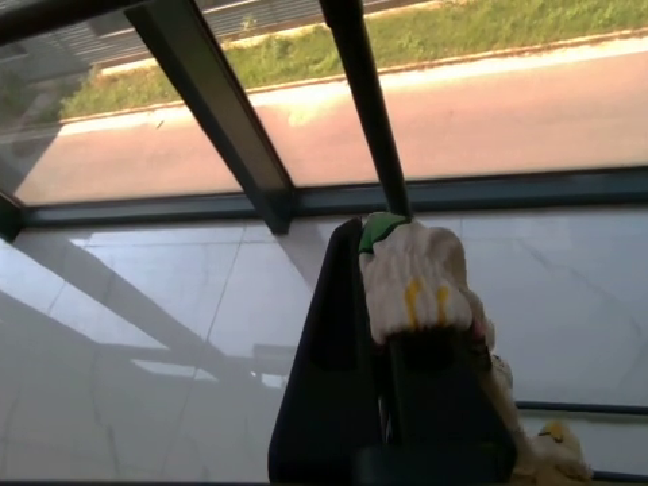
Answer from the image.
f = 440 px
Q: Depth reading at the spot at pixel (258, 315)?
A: 116.8 cm
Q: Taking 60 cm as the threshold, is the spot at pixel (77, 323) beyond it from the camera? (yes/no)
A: yes
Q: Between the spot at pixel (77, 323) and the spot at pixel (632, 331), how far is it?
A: 144.0 cm
